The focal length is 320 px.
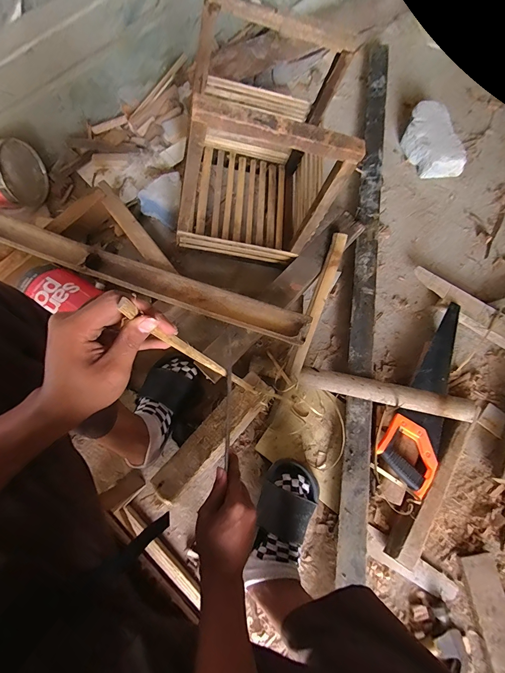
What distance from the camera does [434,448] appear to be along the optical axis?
2.194 ft

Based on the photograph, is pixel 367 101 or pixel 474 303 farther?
pixel 367 101

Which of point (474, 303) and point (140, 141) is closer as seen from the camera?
point (474, 303)

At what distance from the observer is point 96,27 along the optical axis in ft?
2.777

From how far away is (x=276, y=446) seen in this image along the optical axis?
70.7 cm

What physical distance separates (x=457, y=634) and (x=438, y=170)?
106.8cm

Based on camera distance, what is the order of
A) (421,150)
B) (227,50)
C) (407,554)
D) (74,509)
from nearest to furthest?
(74,509) < (407,554) < (421,150) < (227,50)

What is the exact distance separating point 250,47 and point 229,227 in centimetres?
63.1

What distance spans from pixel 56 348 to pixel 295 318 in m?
0.469

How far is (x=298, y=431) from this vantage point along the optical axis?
0.704 metres

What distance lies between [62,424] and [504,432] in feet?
2.831

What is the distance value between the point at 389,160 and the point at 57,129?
935 millimetres

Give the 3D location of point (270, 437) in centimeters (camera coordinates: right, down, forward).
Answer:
(4.0, 22.6, 71.2)

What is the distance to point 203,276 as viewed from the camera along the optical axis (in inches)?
33.11

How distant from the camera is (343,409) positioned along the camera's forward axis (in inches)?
27.65

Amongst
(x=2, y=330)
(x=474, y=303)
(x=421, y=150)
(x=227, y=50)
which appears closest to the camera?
(x=2, y=330)

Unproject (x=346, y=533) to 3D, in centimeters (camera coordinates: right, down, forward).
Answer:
(18.4, 38.7, 62.1)

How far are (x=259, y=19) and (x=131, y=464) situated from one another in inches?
32.88

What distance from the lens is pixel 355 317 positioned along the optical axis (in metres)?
0.743

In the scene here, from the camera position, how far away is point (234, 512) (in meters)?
0.424

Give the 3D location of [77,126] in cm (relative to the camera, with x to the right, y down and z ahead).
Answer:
(-49.0, -59.0, 88.8)

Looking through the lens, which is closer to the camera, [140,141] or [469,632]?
[469,632]

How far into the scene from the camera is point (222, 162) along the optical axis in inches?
32.81
